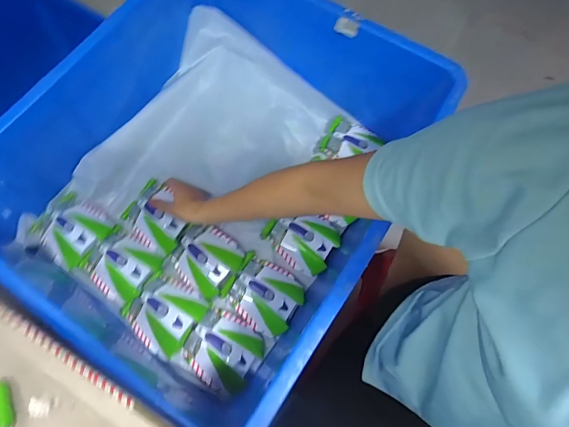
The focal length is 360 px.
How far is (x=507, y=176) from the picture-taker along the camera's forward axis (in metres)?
0.22

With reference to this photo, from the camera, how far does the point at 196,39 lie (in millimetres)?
692

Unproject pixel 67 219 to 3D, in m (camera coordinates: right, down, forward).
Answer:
(-0.375, 0.011, 0.576)

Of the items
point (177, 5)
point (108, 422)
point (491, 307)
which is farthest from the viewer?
point (177, 5)

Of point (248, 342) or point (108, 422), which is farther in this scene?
point (248, 342)

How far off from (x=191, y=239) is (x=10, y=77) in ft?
3.03

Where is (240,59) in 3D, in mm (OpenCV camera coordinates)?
(-92, -311, 710)

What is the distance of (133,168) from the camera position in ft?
2.27

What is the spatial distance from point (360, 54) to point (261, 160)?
24.9 cm

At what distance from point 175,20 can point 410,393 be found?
710 mm

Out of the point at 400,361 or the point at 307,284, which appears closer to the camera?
the point at 400,361

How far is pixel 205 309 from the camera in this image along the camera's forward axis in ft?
1.85

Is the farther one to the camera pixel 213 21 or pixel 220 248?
pixel 213 21

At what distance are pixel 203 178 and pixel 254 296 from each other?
0.794 feet

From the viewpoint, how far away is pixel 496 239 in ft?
0.78

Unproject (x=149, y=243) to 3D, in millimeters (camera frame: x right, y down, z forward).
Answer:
(-235, 51, 599)

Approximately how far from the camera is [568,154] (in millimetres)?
202

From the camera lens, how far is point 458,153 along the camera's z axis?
256 mm

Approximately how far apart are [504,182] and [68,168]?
0.66 meters

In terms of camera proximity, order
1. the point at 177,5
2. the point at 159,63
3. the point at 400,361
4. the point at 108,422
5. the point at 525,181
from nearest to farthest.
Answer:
1. the point at 525,181
2. the point at 108,422
3. the point at 400,361
4. the point at 177,5
5. the point at 159,63

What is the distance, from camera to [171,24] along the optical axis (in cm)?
65.8

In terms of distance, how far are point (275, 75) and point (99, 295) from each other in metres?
0.52

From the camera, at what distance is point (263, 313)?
1.976 ft
